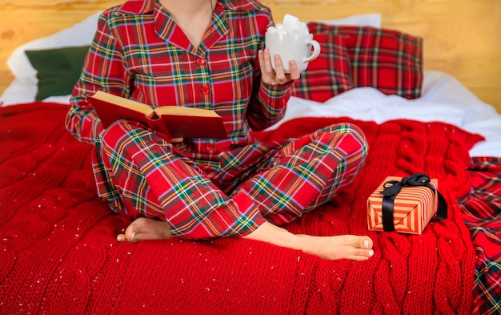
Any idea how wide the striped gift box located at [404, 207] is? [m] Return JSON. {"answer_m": 0.11}
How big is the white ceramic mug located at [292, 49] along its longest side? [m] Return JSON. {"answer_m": 0.11}
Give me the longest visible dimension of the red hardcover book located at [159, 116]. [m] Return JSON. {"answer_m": 0.27}
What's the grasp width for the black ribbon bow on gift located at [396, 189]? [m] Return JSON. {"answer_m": 0.11}
